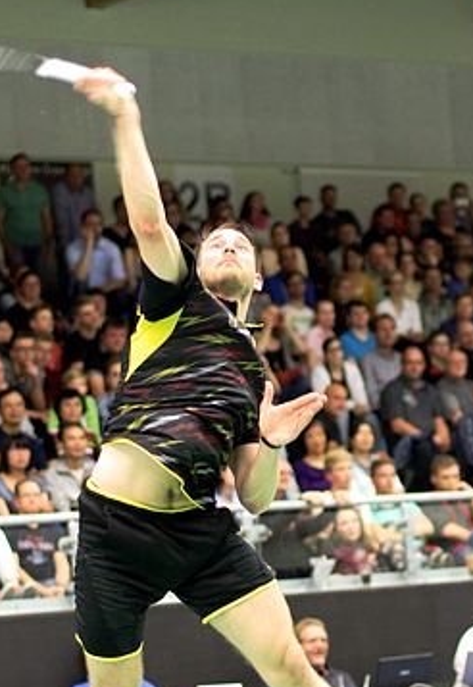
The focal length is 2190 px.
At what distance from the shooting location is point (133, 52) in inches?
943

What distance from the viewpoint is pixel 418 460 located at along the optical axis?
18347 millimetres

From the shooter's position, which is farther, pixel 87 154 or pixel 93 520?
pixel 87 154

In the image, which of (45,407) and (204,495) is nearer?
(204,495)

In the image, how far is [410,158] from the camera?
26273 mm

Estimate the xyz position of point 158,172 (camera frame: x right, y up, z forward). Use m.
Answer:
(-0.85, 1.86, 24.01)

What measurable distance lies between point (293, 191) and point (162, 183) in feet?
9.98

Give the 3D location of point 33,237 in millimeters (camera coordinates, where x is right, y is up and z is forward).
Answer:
(-1893, 985, 20542)

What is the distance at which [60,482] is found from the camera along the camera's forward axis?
15730mm

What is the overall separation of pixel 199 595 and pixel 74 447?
943 centimetres

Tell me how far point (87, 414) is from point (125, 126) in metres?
11.2

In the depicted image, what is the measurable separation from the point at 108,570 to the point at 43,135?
17.1 metres

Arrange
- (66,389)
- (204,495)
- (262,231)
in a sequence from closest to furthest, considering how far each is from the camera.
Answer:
(204,495) → (66,389) → (262,231)

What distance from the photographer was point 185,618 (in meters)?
15.3

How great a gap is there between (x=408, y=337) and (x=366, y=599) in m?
5.00

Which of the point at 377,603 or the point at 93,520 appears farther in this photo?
the point at 377,603

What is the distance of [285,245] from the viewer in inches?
826

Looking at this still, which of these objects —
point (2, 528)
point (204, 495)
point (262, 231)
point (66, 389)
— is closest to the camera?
point (204, 495)

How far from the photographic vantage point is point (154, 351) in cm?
651

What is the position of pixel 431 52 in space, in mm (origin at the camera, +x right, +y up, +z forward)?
(2355, 3499, 26663)

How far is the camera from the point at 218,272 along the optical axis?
653 centimetres

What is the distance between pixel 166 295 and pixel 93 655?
1.09 m

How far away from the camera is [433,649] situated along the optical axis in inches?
649
